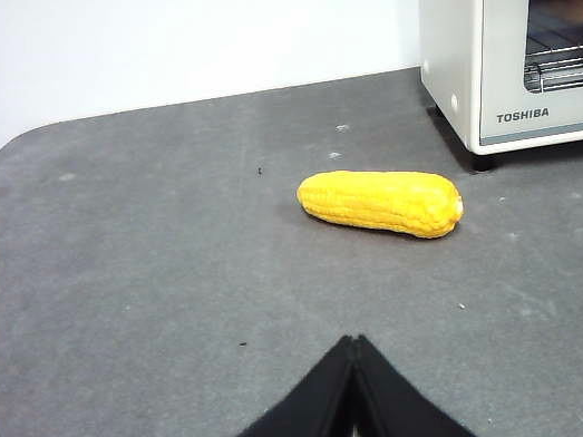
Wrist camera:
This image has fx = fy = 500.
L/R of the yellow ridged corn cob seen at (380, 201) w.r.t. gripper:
right
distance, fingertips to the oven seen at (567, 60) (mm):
341
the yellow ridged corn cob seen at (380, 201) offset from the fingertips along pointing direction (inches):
9.5
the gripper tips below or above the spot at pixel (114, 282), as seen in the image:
below
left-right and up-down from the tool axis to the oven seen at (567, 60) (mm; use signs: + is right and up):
(157, 71)
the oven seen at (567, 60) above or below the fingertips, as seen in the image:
above
